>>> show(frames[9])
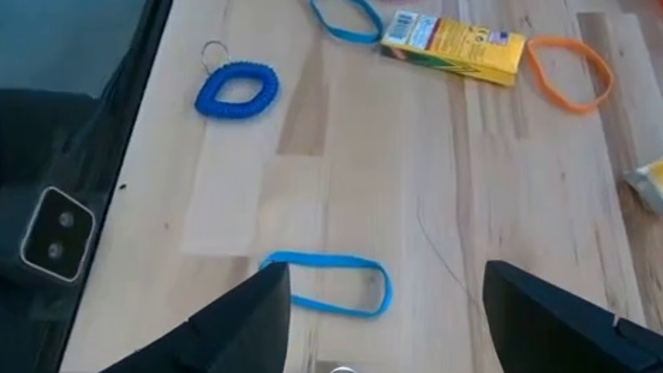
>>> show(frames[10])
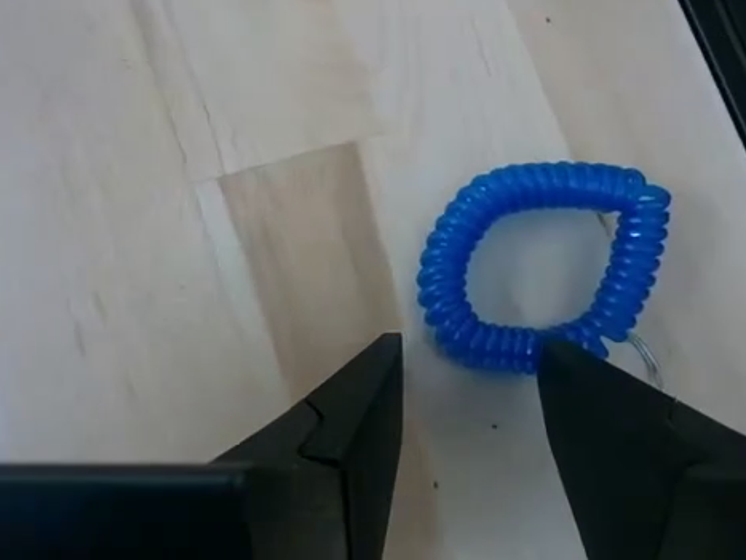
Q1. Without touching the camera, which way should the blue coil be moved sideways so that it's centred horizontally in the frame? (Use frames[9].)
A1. right

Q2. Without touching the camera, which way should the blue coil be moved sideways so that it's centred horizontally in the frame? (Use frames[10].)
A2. left

